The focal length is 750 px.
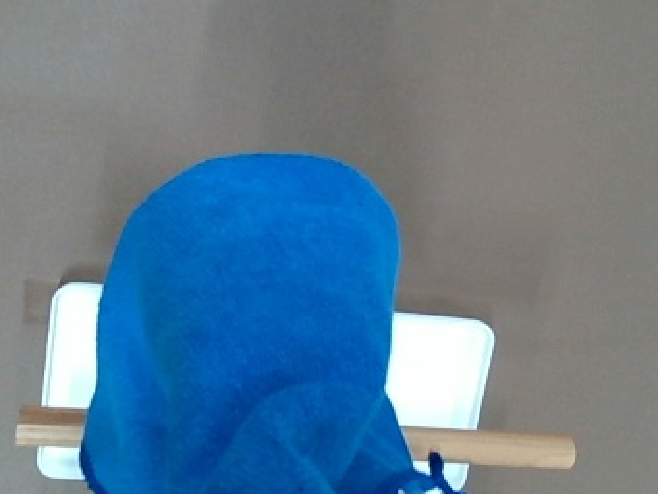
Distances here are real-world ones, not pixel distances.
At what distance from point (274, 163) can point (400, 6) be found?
0.752 feet

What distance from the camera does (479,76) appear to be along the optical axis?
397mm

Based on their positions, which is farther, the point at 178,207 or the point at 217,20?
the point at 217,20

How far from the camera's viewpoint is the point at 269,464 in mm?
128

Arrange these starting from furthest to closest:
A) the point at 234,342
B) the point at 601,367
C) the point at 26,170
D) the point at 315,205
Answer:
the point at 601,367, the point at 26,170, the point at 315,205, the point at 234,342

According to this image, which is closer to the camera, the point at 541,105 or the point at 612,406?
the point at 541,105

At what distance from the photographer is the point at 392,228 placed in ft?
0.587

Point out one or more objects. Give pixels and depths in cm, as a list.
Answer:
- towel (249,369): 14.5 cm

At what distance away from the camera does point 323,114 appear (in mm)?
384

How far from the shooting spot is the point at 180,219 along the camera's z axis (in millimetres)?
172

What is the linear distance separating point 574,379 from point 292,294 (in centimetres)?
33.7

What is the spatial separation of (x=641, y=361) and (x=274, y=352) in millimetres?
372

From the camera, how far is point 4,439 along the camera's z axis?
1.265 feet

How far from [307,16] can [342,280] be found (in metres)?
0.245

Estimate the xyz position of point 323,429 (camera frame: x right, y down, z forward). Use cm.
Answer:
(-0.1, 3.2, 13.4)

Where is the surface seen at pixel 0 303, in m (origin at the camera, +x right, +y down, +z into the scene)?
(-0.165, 0.028, 0.370)

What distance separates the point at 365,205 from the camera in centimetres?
17.4

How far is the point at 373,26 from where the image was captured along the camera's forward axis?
0.380 metres
